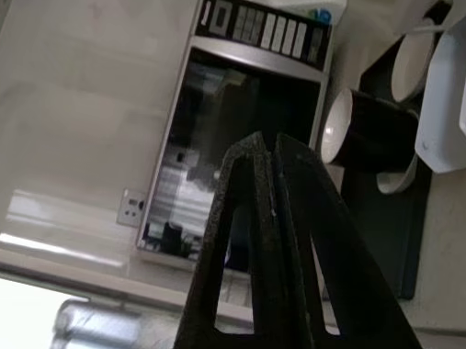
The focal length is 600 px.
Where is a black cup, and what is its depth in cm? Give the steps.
Location: (370, 128)
Opposite edges: (361, 171), (380, 99)
Size in pixels = √((380 - 361)² + (171 - 99)²) = 74 px
Actual size ≈ 9.0 cm
Distance from the camera = focal length × actual size / size in pixels = 600 × 9.0 / 74 = 73.0 cm
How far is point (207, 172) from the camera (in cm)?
103.1
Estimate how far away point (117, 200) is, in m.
1.381
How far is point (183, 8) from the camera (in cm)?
150.4
